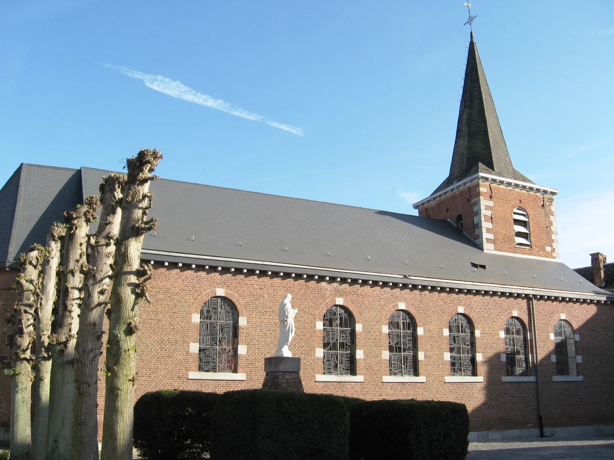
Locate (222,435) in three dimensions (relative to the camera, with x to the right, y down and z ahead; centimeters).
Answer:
(-147, 358, 1027)

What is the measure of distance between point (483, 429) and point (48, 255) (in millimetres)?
15300

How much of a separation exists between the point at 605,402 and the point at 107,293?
822 inches

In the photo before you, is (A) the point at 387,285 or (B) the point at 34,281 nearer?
(B) the point at 34,281

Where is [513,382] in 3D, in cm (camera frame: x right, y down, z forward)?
(754, 559, 2153)

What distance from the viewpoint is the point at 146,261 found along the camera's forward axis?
55.0 feet

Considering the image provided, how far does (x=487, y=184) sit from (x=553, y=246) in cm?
435

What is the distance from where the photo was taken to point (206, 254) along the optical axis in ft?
57.6

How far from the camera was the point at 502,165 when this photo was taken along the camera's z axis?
2742 cm

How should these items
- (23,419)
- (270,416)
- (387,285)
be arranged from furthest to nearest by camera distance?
1. (387,285)
2. (23,419)
3. (270,416)

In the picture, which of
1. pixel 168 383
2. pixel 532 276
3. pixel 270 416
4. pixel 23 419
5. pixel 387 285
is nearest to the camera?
pixel 270 416

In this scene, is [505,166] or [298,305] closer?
[298,305]

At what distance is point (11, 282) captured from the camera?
53.8 ft

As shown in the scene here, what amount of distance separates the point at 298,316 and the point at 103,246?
356 inches

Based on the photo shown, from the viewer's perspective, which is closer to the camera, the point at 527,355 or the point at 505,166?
the point at 527,355

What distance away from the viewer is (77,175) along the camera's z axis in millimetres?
19953

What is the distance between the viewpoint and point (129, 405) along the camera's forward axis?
29.4 feet

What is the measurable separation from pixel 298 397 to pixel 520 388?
1417cm

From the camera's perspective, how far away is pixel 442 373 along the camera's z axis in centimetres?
2033

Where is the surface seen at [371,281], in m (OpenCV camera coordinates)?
(2.14, 1.73, 19.72)

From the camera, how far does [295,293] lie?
18594 mm

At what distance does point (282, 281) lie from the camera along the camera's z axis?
1855 cm

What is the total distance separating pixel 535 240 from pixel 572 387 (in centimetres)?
671
